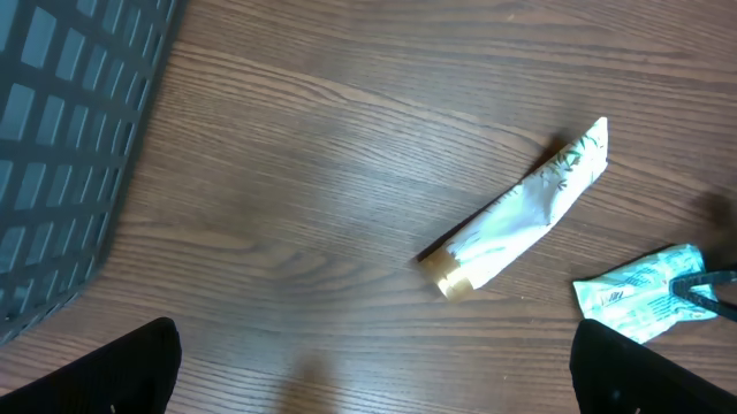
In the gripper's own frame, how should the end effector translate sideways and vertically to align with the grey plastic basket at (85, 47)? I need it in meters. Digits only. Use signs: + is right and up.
-0.164, 0.062
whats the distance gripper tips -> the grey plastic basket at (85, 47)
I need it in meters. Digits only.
0.238
